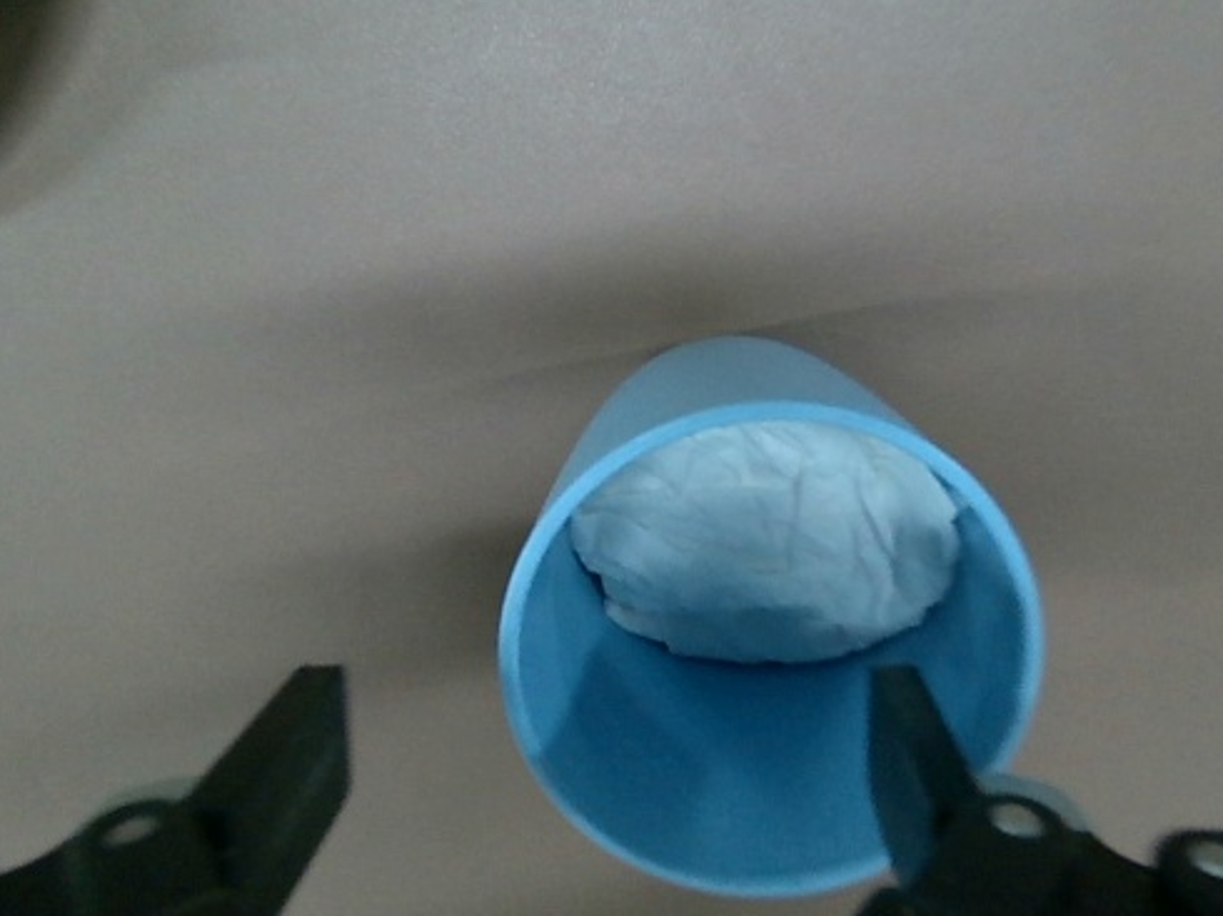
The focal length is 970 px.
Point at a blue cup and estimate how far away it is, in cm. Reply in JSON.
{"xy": [715, 772], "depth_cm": 16.9}
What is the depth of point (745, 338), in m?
0.234
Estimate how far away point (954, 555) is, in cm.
18.2
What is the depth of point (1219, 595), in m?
0.253
